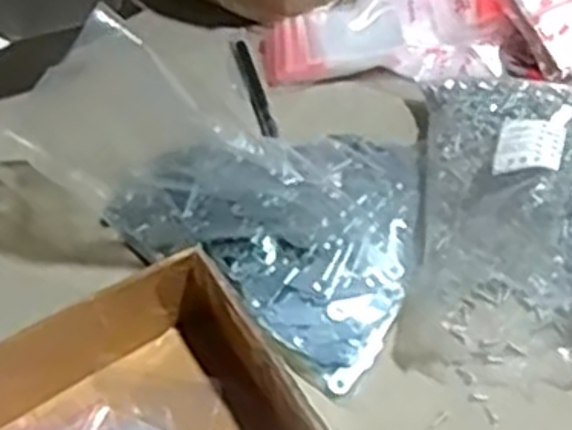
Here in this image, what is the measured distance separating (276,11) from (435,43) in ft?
0.439

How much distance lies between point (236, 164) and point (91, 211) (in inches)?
4.38

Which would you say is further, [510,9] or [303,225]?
[510,9]

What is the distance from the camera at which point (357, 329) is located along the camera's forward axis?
0.590 meters

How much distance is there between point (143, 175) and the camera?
0.686m

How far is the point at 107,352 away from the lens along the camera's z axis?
60.5cm

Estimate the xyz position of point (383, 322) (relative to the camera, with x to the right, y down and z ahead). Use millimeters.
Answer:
(63, 69, 602)

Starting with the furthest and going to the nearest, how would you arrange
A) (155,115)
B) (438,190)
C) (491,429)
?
(155,115), (438,190), (491,429)

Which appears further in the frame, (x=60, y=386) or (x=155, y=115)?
(x=155, y=115)

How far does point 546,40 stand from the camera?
0.701 m

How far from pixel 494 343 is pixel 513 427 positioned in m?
0.056

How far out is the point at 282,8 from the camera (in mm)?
757

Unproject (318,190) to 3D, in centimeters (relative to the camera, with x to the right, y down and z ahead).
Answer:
(2.3, -1.7, 63.7)

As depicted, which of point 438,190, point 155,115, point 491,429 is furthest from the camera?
point 155,115

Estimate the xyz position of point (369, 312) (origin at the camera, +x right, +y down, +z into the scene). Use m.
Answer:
(0.053, 0.062, 0.594)

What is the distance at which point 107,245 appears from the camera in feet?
2.191

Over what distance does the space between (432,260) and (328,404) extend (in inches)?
4.61

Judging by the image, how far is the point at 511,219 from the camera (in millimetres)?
616

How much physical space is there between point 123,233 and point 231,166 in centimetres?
8.9

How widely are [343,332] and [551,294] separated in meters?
0.144

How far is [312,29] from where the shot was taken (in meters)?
0.747

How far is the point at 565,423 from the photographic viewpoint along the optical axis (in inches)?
22.28
